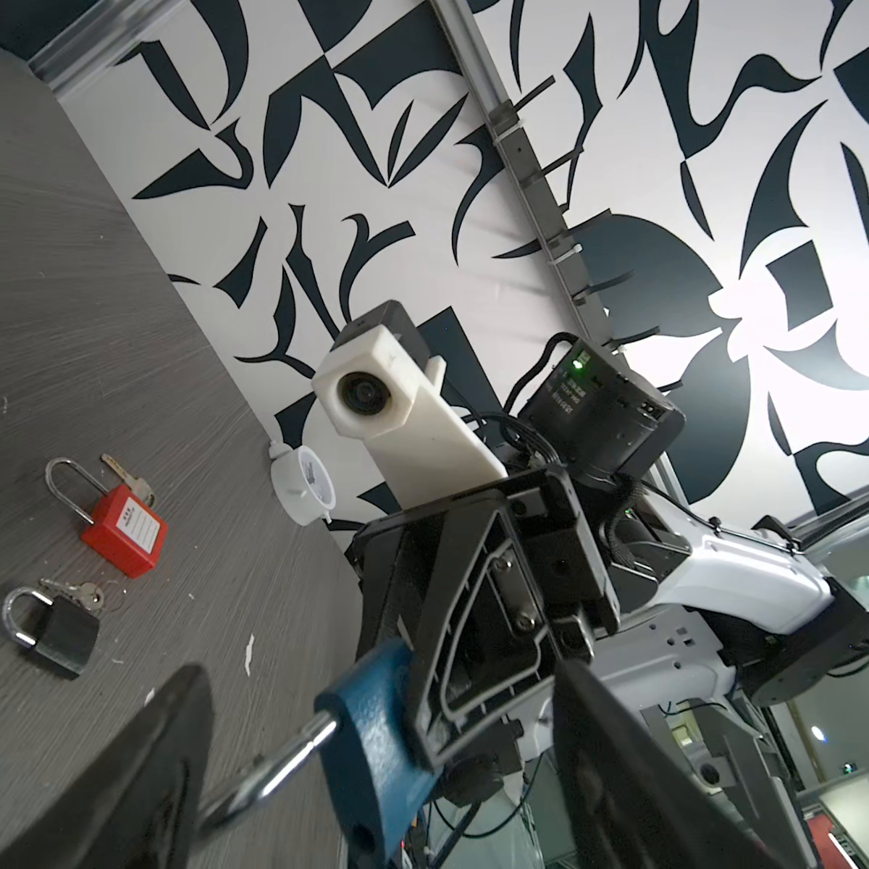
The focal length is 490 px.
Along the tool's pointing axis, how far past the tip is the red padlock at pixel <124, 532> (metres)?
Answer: about 0.189 m
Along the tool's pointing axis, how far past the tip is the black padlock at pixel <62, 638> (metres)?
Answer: about 0.116 m
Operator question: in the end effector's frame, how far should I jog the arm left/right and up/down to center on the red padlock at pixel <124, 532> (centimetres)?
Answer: left by 15.9 cm / down by 11.5 cm
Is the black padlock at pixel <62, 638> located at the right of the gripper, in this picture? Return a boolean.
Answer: false
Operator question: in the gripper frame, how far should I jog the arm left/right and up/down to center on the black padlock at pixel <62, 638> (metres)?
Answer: left by 0.160 m / down by 0.121 m
